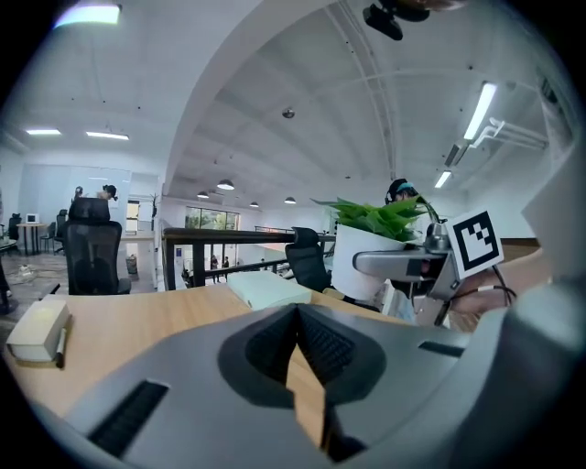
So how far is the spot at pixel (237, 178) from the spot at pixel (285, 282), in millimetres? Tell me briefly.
The straight-line distance between the spot at pixel (237, 178) and the spot at pixel (285, 282) is 6598mm.
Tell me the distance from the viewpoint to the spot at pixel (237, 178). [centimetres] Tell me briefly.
Looking through the camera, the spot at pixel (237, 178) is about 594.2cm away.
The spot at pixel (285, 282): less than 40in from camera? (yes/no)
yes
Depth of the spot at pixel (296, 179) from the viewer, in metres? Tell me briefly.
Seen from the camera, the spot at pixel (296, 179) lies at a depth of 6.125m.
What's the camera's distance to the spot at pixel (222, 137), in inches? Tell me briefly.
The distance from the camera to the spot at pixel (222, 137) is 128.7in.
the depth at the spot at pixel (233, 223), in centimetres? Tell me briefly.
The spot at pixel (233, 223) sits 715.4cm from the camera.
